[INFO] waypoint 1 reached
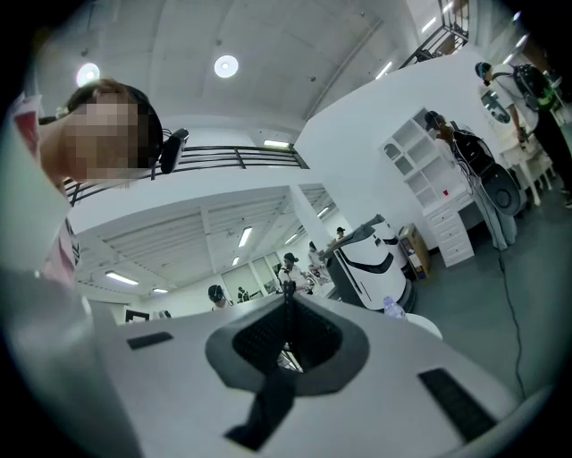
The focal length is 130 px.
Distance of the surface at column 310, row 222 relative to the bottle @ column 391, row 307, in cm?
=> The distance separating the bottle @ column 391, row 307 and the surface at column 310, row 222 is roughly 188 cm.
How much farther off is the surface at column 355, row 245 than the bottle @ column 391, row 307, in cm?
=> The extra depth of the surface at column 355, row 245 over the bottle @ column 391, row 307 is 92 cm.
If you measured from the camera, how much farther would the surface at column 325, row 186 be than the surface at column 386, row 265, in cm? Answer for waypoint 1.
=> The front-to-back separation from the surface at column 386, row 265 back to the surface at column 325, row 186 is 171 cm.
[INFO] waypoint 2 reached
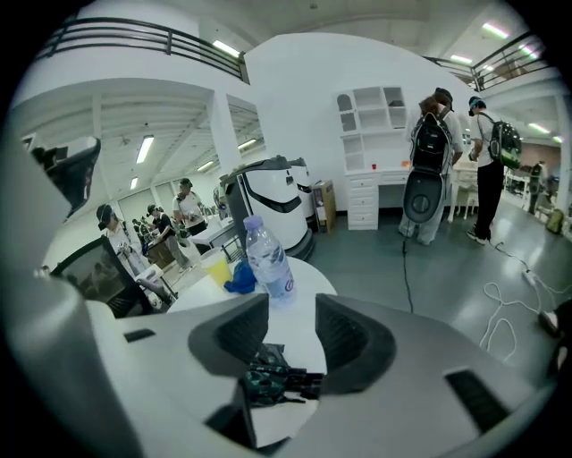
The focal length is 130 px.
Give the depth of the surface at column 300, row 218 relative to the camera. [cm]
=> The camera depth at the surface at column 300, row 218 is 140 cm.
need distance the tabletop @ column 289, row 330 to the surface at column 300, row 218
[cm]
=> Straight-line distance, the tabletop @ column 289, row 330 to the surface at column 300, row 218: 122 cm.
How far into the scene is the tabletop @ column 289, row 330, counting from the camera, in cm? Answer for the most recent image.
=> From the lens, the tabletop @ column 289, row 330 is about 21 cm away.
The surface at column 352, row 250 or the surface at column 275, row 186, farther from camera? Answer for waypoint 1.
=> Checking the surface at column 352, row 250 against the surface at column 275, row 186, the farther from the camera turns out to be the surface at column 275, row 186.
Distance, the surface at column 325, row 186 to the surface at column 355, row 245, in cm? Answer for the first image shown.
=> The Euclidean distance from the surface at column 325, row 186 to the surface at column 355, row 245 measures 195 cm.
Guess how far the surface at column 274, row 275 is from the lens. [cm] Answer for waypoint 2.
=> Looking through the camera, the surface at column 274, row 275 is about 22 cm away.
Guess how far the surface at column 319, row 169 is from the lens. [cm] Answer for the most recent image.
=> Looking through the camera, the surface at column 319, row 169 is about 205 cm away.
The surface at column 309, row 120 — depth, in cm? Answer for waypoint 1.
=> The surface at column 309, row 120 lies at roughly 261 cm from the camera.
